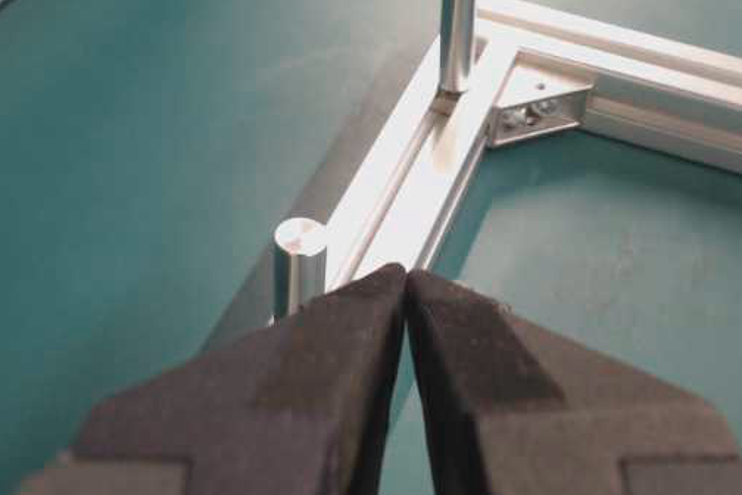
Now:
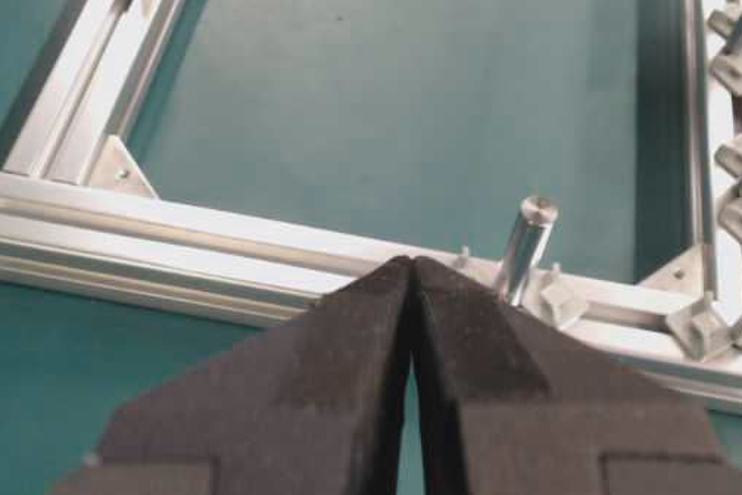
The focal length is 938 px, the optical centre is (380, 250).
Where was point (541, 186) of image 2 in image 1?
out of view
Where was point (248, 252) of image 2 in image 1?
out of view
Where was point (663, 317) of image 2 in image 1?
out of view
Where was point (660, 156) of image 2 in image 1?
out of view
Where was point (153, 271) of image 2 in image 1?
out of view
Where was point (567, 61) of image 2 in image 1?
out of view
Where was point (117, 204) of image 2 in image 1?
out of view
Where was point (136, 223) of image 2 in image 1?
out of view
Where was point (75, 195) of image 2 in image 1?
out of view
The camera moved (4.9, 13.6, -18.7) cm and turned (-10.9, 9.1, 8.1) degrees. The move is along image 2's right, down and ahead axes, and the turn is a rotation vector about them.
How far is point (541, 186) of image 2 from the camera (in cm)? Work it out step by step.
Same point in image 1: out of view, so can't triangulate
Depth by eye ≈ 40.3 cm
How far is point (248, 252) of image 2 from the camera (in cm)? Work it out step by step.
Same point in image 1: out of view, so can't triangulate
Depth by eye ≈ 34.9 cm
